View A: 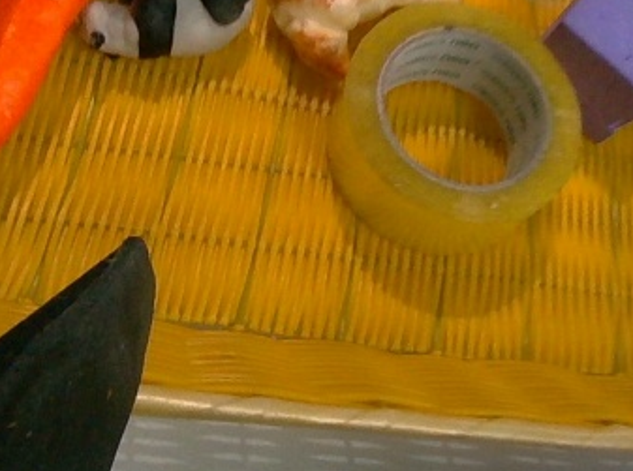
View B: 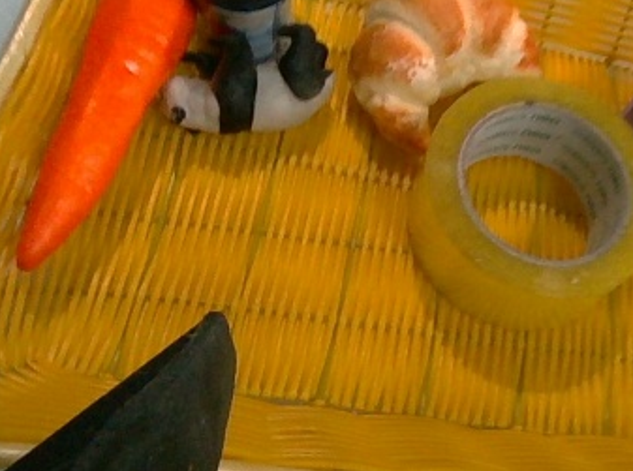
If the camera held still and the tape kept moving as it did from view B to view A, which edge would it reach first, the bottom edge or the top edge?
the top edge
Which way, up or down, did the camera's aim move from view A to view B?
up
